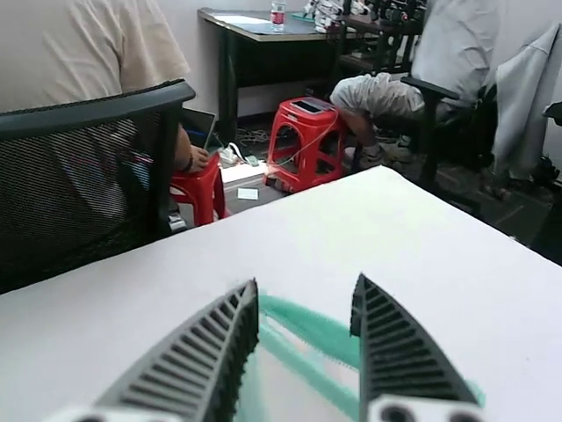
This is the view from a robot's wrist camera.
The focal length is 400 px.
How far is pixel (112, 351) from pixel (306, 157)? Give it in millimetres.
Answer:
Around 1534 millimetres, point to point.
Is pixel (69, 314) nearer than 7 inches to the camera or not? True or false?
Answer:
False.
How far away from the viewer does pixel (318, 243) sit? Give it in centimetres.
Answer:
Around 54.2 centimetres.
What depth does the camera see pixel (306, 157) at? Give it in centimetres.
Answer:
It's about 185.2 centimetres away.
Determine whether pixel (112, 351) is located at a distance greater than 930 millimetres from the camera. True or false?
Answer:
False.
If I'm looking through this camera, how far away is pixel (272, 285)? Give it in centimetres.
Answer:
I'd estimate 47.7 centimetres.
